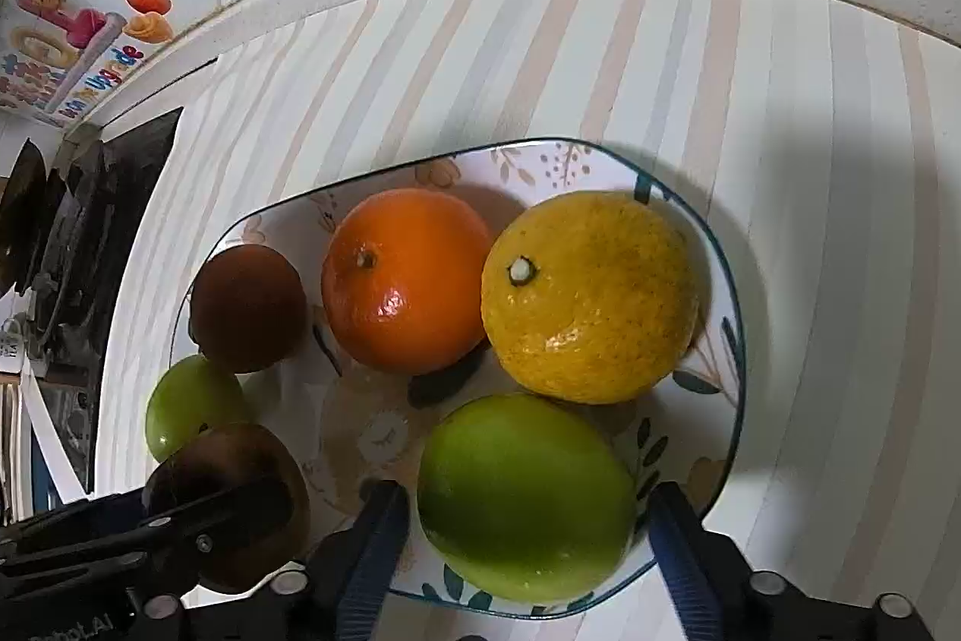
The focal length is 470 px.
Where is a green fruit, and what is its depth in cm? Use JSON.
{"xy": [526, 496], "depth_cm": 10.1}
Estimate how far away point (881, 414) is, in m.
0.12
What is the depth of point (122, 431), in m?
0.28
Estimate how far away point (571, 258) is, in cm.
10.0
